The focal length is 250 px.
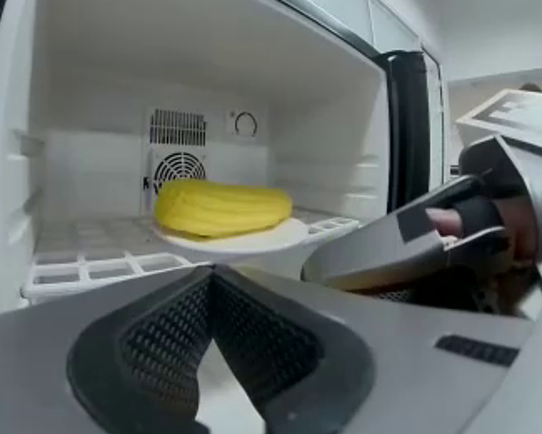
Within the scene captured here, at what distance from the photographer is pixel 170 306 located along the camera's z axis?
8.3cm

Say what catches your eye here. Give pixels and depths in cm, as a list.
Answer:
- corn (220, 211): 20.7 cm

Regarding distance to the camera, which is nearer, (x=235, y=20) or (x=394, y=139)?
(x=235, y=20)

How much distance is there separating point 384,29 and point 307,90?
6.568ft

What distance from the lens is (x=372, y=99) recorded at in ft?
0.983

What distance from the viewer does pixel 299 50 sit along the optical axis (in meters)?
0.210

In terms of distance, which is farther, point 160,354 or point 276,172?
point 276,172

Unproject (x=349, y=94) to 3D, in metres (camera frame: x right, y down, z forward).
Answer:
(0.113, -0.160, 0.317)

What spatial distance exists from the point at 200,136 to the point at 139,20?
212 mm

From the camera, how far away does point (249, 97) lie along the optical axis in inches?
14.87

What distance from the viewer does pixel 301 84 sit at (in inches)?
12.35

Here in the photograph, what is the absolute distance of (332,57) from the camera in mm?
227

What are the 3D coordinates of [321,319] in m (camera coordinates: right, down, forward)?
(0.015, 0.031, 0.078)

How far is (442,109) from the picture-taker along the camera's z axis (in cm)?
283.8

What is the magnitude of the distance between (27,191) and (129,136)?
0.599 ft

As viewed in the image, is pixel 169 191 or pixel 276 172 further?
pixel 276 172

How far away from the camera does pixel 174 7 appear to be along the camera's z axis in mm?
121

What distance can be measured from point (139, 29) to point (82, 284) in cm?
19.0
